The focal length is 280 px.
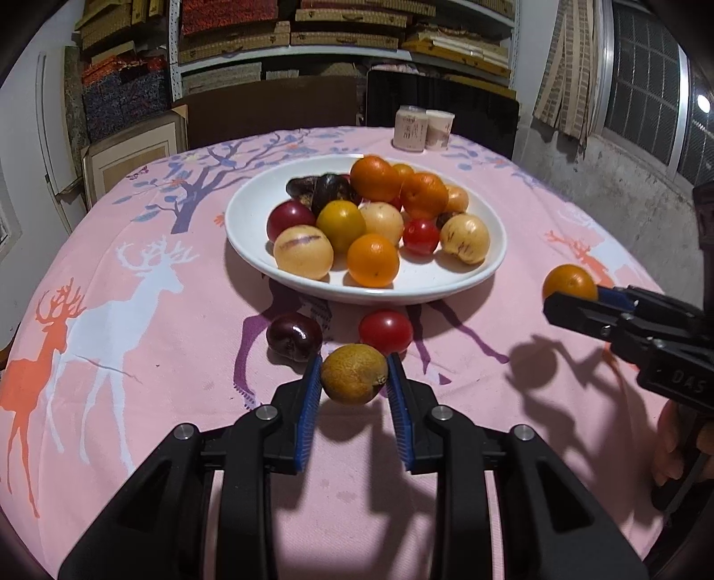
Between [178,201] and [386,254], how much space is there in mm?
309

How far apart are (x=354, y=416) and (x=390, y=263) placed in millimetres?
96

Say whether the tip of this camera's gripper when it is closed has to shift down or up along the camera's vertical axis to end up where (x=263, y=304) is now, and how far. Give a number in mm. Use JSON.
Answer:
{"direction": "up", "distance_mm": 28}

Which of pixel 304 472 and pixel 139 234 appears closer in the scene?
pixel 304 472

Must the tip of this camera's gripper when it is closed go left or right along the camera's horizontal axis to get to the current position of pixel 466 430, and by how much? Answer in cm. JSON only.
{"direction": "right", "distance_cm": 3.3}

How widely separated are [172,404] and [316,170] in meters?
0.29

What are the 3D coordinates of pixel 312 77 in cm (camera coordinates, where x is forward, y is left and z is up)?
(98.8, 19.1, 101.7)

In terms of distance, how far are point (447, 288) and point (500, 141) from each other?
5.658 ft

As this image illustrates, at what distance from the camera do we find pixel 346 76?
3.340ft

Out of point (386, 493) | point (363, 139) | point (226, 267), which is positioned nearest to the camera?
point (386, 493)

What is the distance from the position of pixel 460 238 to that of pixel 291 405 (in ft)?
0.55

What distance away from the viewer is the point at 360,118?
1.18 metres

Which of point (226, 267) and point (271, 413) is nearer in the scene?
point (271, 413)

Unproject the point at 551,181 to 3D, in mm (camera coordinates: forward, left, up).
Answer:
(1237, -1195, 677)

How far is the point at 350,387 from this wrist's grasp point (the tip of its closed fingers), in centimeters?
2.7

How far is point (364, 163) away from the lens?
0.697ft

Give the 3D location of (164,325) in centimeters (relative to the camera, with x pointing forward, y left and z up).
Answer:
(16.6, 13.8, -2.3)

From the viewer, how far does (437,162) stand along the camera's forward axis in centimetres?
45.3

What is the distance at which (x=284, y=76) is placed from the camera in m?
0.98

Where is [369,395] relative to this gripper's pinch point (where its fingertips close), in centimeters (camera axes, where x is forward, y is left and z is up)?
(-2.4, -0.7, -0.7)

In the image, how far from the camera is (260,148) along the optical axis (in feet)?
1.52

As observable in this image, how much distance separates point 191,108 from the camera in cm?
89.1

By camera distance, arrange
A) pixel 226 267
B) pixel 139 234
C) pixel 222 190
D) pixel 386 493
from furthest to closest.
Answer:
pixel 222 190
pixel 139 234
pixel 226 267
pixel 386 493

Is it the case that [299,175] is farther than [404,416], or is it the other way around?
[299,175]

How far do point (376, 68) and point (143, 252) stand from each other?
1282 mm

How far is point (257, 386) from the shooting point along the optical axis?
144 mm

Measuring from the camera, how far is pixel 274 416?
0.248ft
